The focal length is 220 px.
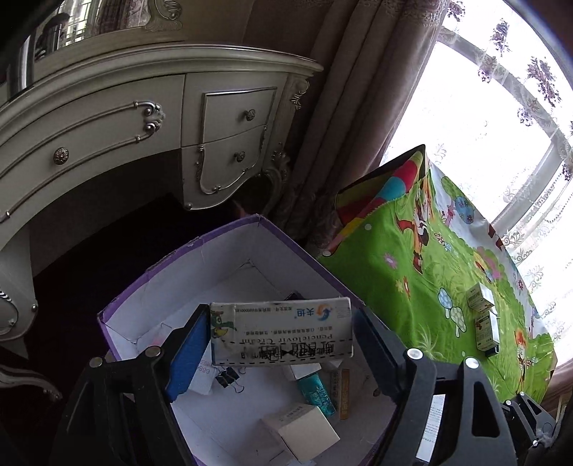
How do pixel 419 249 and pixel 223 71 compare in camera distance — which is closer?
pixel 223 71

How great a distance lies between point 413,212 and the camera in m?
0.38

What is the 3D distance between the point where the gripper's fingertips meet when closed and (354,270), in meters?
0.16

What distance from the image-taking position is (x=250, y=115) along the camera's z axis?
1.309ft

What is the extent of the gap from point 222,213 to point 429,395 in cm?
108.4

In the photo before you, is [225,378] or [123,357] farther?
[225,378]

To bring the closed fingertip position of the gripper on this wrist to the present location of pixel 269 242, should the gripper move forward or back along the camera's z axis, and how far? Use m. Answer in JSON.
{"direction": "forward", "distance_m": 0.171}

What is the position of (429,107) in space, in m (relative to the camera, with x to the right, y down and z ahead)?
(0.504, -0.478, 0.512)

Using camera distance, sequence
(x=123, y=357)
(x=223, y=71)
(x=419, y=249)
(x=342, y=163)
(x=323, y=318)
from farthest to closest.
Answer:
1. (x=342, y=163)
2. (x=419, y=249)
3. (x=223, y=71)
4. (x=123, y=357)
5. (x=323, y=318)

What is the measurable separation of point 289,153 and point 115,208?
78.3 centimetres

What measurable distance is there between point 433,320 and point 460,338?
84 millimetres

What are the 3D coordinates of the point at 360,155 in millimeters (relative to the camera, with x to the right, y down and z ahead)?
(225, -264, 566)

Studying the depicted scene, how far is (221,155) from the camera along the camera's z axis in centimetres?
44.3

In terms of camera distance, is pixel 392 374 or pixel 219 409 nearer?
pixel 392 374

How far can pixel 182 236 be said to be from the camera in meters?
0.93

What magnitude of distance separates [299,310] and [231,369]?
0.20 metres

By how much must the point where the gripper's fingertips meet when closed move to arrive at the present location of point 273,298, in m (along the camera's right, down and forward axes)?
(-0.014, 0.045, 0.213)

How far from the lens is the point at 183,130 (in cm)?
33.2

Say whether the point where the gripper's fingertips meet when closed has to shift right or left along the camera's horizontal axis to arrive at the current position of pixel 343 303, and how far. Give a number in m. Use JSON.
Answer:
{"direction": "right", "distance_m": 0.029}

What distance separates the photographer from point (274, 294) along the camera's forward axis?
34.8cm

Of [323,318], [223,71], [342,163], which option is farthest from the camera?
[342,163]

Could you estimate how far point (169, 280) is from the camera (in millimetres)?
237

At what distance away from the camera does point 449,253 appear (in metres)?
0.40

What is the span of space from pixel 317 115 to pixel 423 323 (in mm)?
559

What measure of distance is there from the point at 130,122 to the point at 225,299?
12.86 inches

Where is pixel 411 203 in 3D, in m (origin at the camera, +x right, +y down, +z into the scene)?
(0.252, -0.086, 0.372)

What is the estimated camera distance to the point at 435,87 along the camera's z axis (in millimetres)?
450
